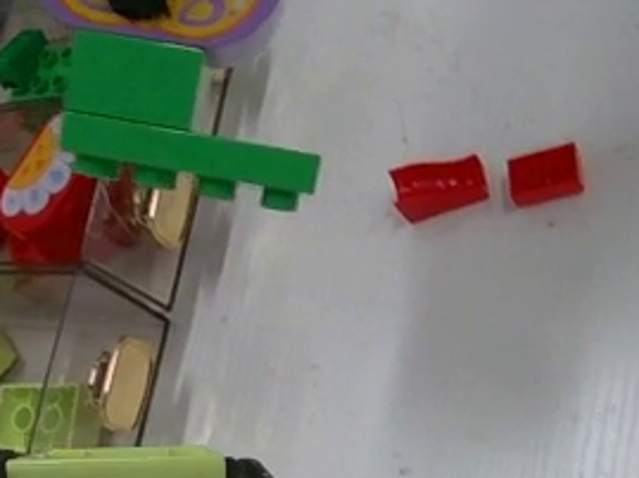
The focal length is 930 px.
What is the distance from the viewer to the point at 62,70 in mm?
498

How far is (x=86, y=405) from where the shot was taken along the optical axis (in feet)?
1.210

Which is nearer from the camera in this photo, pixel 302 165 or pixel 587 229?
pixel 302 165

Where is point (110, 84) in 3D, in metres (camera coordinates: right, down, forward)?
(-0.050, -0.037, 0.225)

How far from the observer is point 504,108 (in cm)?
38.7

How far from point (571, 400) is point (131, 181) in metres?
0.193

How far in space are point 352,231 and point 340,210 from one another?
0.012 metres

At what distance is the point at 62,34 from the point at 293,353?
9.63 inches

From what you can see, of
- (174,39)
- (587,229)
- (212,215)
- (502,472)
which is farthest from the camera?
(212,215)

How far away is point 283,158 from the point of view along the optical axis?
228 mm

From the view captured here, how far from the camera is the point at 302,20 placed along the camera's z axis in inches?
17.81

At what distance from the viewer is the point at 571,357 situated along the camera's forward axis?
336mm

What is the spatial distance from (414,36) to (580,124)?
0.086 m

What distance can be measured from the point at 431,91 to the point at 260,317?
115 mm

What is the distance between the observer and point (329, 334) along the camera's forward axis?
1.245ft

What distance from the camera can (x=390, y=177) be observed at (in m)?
0.397

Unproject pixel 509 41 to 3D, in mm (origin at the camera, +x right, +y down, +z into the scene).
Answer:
(72, -76, 398)

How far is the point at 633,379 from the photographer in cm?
32.4

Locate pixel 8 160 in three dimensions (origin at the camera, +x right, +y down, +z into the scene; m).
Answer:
(-0.165, -0.043, 0.487)

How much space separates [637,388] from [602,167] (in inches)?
3.25

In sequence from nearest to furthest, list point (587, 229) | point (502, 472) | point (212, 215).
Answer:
point (502, 472), point (587, 229), point (212, 215)

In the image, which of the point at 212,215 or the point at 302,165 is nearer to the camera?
the point at 302,165

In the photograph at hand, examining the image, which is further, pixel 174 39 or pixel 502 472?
pixel 502 472
